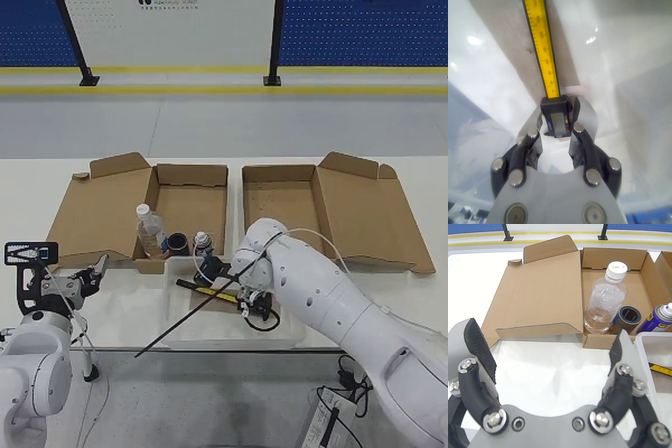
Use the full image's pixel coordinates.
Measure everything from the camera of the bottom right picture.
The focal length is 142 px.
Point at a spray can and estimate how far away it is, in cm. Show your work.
Location: (657, 320)
Endpoints: (650, 313), (666, 329)
Apparent span = sqrt((666 - 650)**2 + (329 - 313)**2) = 23 px
Physical span ~ 4.5 cm
Distance from the camera = focal length * physical span / apparent span = 142 * 4.5 / 23 = 27.8 cm
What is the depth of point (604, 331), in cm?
35.1
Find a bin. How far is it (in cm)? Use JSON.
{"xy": [668, 336], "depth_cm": 25.3}
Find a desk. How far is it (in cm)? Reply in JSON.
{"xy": [551, 369], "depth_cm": 32.5}
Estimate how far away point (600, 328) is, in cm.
33.8
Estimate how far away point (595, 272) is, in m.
0.490
